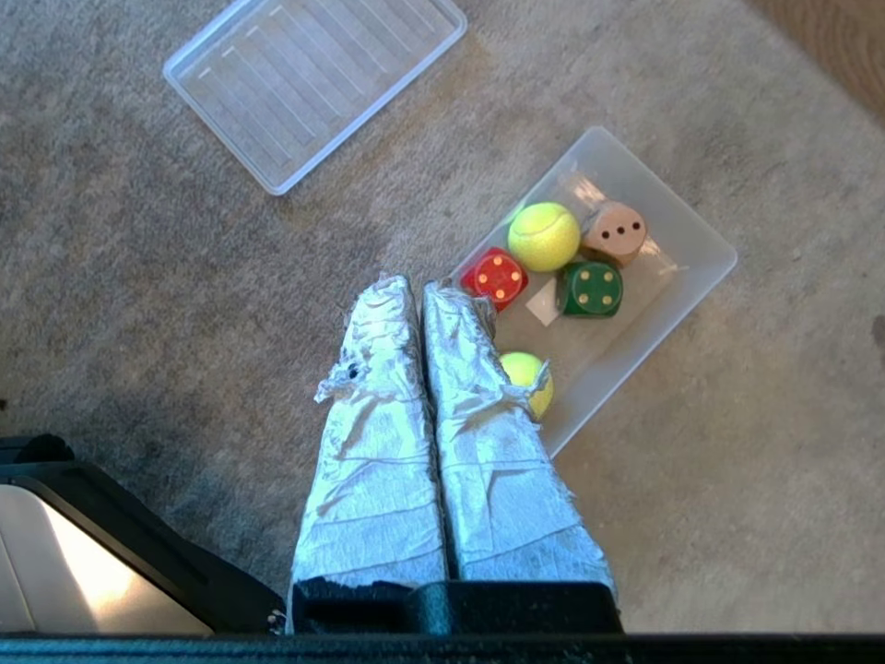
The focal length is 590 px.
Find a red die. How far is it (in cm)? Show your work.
Pixel: (496, 278)
Edges: (477, 262), (514, 298)
Apparent size = √((514 − 477)² + (298 − 262)²) = 52 px
Real size ≈ 4.8 cm
Distance = focal length × real size / apparent size = 590 × 4.8 / 52 = 54.5 cm
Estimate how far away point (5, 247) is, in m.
0.61
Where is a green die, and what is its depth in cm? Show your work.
Pixel: (590, 289)
Edges: (556, 288), (622, 291)
Apparent size = √((622 − 556)² + (291 − 288)²) = 66 px
Real size ≈ 5.8 cm
Distance = focal length × real size / apparent size = 590 × 5.8 / 66 = 51.8 cm
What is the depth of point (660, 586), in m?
0.59
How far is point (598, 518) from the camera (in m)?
0.59
